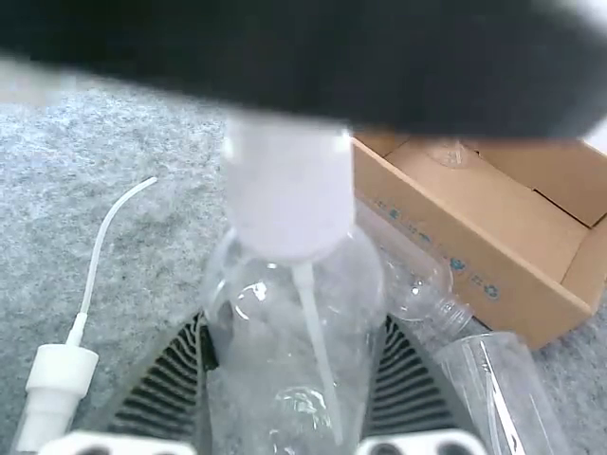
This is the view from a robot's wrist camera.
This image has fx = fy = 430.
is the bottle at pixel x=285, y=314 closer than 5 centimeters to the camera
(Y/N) N
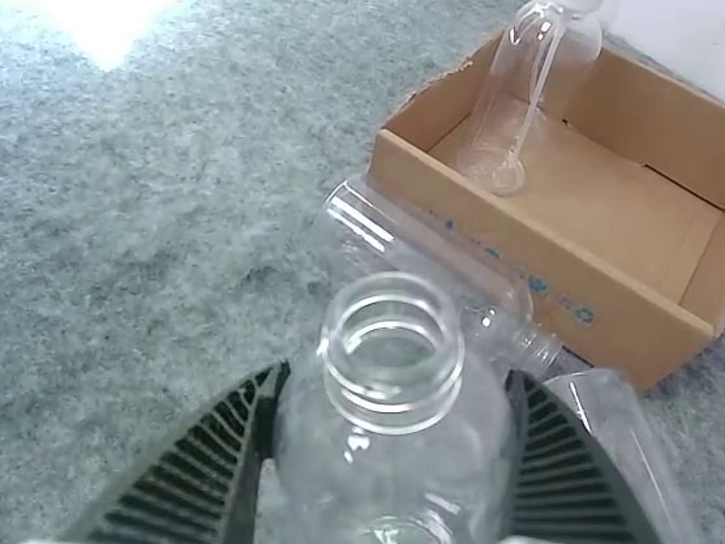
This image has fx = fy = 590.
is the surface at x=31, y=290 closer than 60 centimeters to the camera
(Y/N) Y
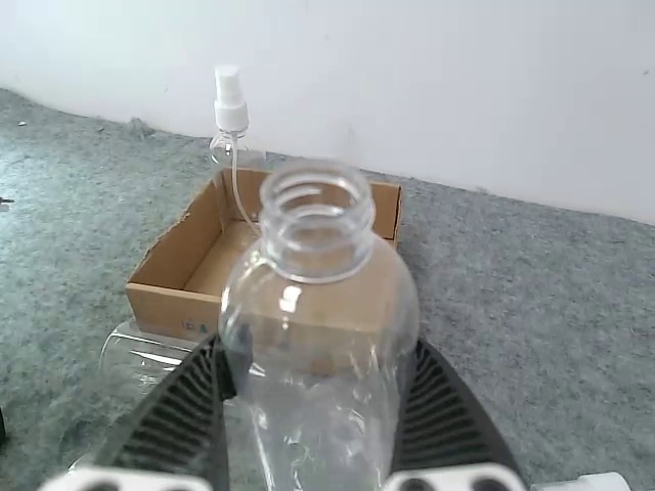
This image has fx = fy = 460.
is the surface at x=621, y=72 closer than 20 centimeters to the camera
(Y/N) N
